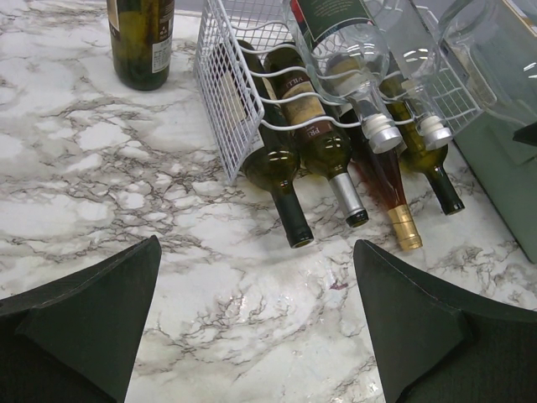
Suppose the gold cap near (409, 238) slid a tiny bit left within the picture. Would its on-screen distance from the black-necked bottle near (140, 23) grow? Answer: no
Rotate the picture so its left edge becomes the top. Is the gold cap near (409, 238) now above or below the black-necked bottle near (140, 23)? Answer: below
